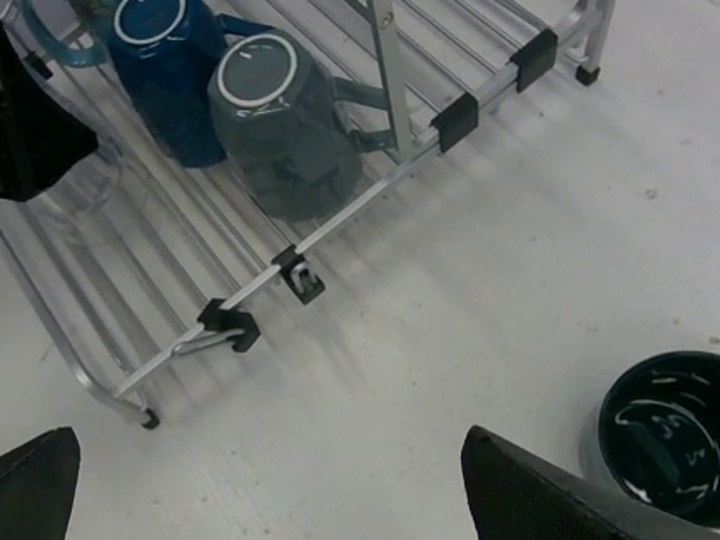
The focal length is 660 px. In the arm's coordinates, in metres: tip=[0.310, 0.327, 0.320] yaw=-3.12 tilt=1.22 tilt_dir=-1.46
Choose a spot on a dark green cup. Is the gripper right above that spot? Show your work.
Dark green cup: pixel (694, 438)
Spot straight below the gripper: (388, 517)
Error right in the picture ≈ 0.184 m
Error up in the picture ≈ 0.039 m
Picture right, in the arm's axes = (cos(yaw), sin(yaw)) = (cos(-3.12), sin(-3.12)) = (-1.000, -0.022)
Picture up, in the arm's axes = (-sin(yaw), cos(yaw)) = (0.022, -1.000)
Move = error right × picture right + error up × picture up = 0.184 × (-1.000, -0.022) + 0.039 × (0.022, -1.000) = (-0.183, -0.043) m
Goal = tip + move = (0.310, 0.327) + (-0.183, -0.043) = (0.127, 0.284) m
Length of the move = √((-0.183)² + (-0.043)²) = 0.188 m
Lined up (within 0.02 m)? 0.188 ≥ 0.02, so no
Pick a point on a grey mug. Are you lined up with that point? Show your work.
Grey mug: pixel (284, 124)
Spot straight below the gripper: (388, 517)
Error right in the picture ≈ -0.031 m
Error up in the picture ≈ 0.202 m
Picture right, in the arm's axes = (cos(yaw), sin(yaw)) = (cos(-3.12), sin(-3.12)) = (-1.000, -0.022)
Picture up, in the arm's axes = (-sin(yaw), cos(yaw)) = (0.022, -1.000)
Move = error right × picture right + error up × picture up = -0.031 × (-1.000, -0.022) + 0.202 × (0.022, -1.000) = (0.035, -0.201) m
Goal = tip + move = (0.310, 0.327) + (0.035, -0.201) = (0.345, 0.126) m
Length of the move = √(0.035² + (-0.201)²) = 0.204 m
Lined up (within 0.02 m)? 0.204 ≥ 0.02, so no
